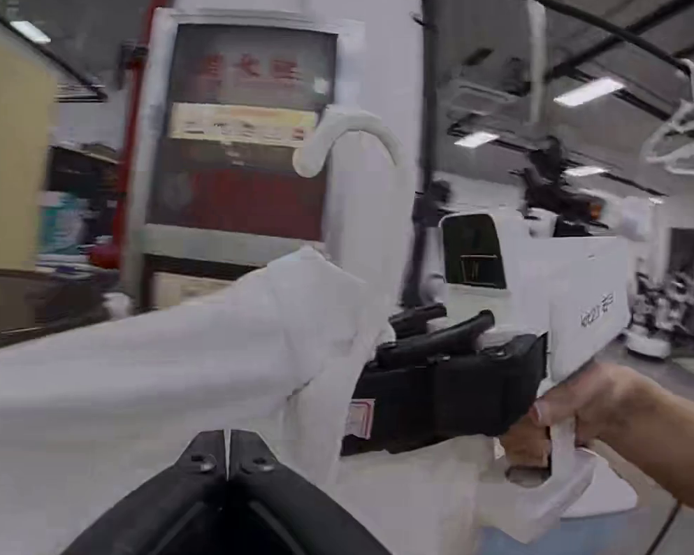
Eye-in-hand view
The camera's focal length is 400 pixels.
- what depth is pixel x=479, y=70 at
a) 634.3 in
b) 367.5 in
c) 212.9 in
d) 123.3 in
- c
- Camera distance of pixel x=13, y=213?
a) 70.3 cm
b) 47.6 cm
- a
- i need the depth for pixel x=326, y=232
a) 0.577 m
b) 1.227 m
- b
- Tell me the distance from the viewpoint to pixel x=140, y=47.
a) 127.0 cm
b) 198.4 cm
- a
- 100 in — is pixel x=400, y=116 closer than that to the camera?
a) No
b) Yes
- b
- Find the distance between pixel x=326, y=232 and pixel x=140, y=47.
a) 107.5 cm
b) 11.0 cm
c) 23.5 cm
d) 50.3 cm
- a
